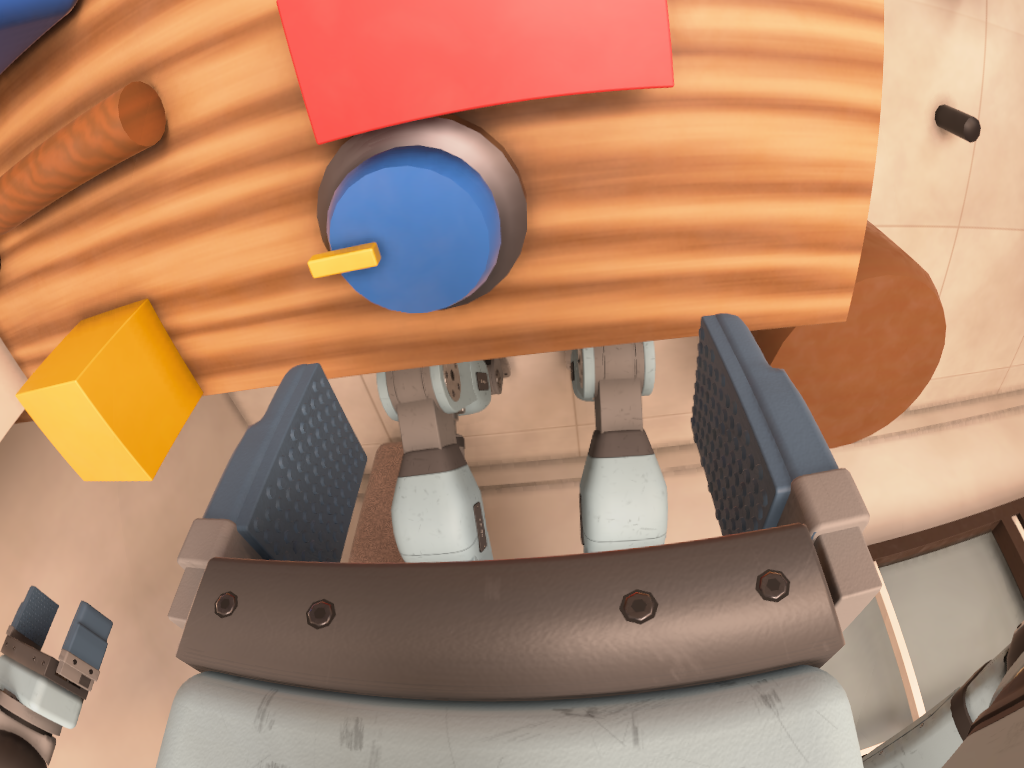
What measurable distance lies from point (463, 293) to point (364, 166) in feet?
0.36

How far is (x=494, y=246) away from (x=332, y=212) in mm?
112

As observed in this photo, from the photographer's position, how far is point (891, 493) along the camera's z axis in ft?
4.36

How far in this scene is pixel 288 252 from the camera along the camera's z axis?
15.41 inches

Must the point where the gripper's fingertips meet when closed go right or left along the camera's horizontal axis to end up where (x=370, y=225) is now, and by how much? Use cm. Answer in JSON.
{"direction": "left", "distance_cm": 9.3}

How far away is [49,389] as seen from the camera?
1.072 feet

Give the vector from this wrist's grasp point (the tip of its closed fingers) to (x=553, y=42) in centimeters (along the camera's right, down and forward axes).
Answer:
(2.3, -19.3, 10.7)

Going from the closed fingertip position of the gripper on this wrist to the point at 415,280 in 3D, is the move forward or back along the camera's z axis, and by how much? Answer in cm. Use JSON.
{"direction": "forward", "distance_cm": 21.1}

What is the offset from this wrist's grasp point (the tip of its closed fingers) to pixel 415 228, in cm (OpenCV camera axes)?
(-6.3, -10.4, 18.5)

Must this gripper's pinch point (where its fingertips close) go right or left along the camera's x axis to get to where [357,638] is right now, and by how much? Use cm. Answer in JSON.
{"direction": "left", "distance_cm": 2.1}

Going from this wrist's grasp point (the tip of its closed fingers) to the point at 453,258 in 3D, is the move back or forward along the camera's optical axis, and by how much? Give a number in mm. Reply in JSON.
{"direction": "forward", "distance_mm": 200}

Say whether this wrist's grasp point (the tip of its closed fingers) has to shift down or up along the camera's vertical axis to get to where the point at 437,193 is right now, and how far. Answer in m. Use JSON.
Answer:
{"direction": "up", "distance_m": 0.122}

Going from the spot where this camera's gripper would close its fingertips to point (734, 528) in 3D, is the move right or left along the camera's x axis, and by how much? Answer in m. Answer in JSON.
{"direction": "right", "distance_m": 0.047}

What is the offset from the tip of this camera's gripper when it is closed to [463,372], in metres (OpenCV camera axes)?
(-0.092, -0.025, 0.828)

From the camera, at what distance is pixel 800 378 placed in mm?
845

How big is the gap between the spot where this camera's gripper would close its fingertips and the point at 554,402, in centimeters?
141.1

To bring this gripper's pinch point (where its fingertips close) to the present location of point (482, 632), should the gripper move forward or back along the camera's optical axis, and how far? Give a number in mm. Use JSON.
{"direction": "back", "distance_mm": 73}

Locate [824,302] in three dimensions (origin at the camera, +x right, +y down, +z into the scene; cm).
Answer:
(29.0, -7.6, 40.7)

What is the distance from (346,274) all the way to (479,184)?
11.2cm

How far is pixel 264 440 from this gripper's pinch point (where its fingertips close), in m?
0.06
